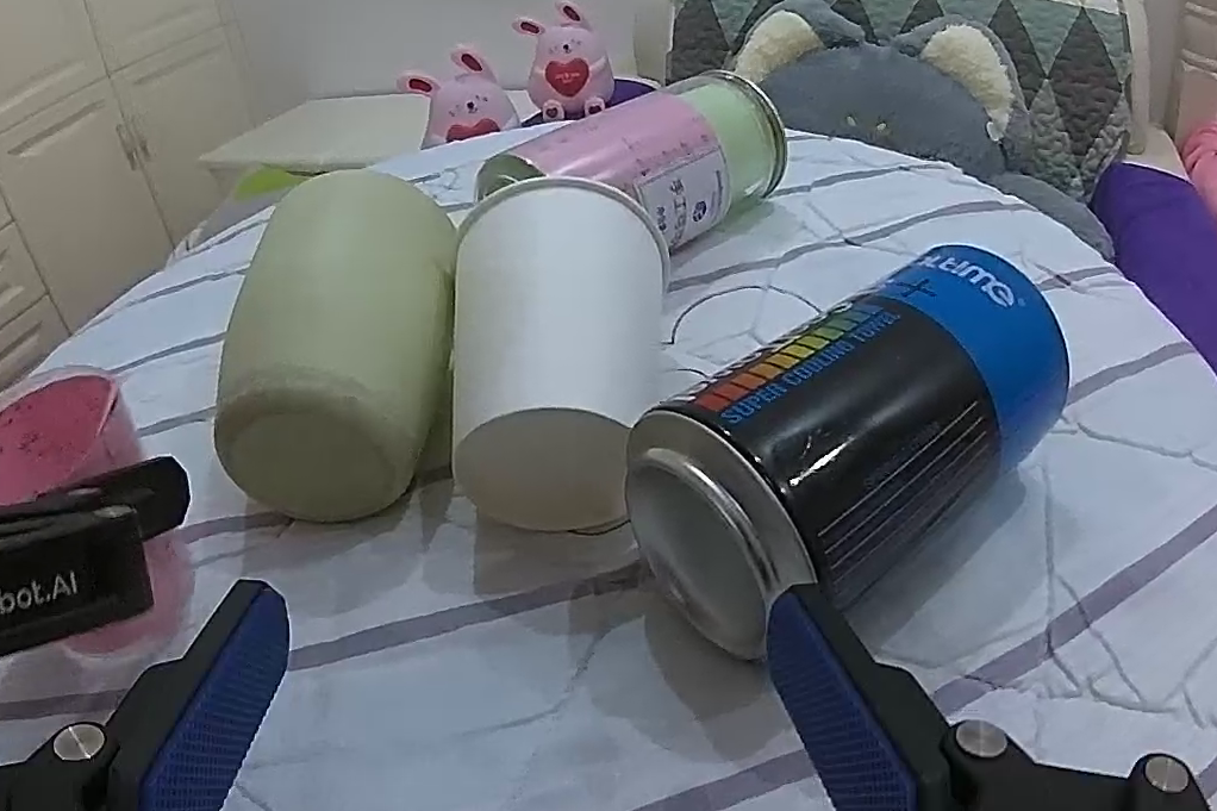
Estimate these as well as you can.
How broad is the white paper cup @ [560, 260]? Measure in cm.

5.6

Could you estimate how far the white paper cup @ [560, 260] is from the camera? Measure in cm.

20.4

how far away is the white paper cup @ [560, 260] from the pale green cup @ [335, 362]
Measure in cm.

6.9

